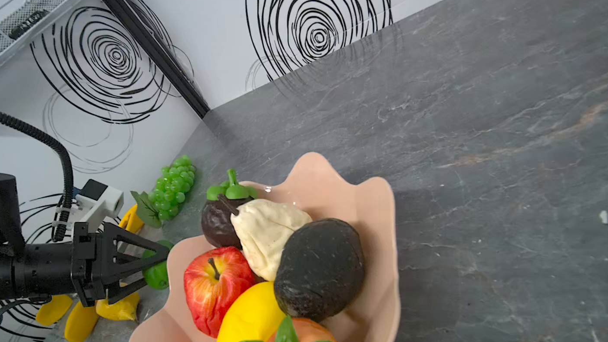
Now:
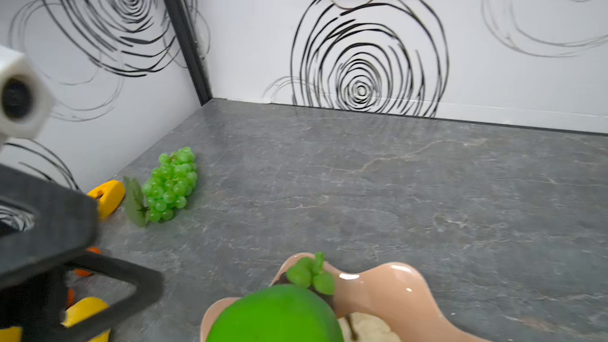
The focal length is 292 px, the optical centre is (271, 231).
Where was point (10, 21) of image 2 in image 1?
[42, 116]
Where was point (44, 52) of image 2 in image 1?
[69, 128]
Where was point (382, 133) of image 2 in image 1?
[338, 64]
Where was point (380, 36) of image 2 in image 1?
out of view
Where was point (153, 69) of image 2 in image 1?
[154, 108]
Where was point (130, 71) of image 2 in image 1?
[135, 117]
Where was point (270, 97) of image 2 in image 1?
[251, 85]
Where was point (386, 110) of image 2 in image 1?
[348, 42]
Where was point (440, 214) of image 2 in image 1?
[384, 106]
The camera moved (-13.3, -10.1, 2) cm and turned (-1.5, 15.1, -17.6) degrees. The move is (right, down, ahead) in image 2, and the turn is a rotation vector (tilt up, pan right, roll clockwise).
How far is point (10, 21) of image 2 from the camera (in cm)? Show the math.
Match in image 1: (42, 116)
Lens distortion: small, but non-square pixels can throw off triangulation
Depth by eye: about 47.8 cm
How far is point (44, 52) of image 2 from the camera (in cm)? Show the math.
Match in image 1: (69, 128)
Lens distortion: small, but non-square pixels can throw off triangulation
Depth by eye: about 52.2 cm
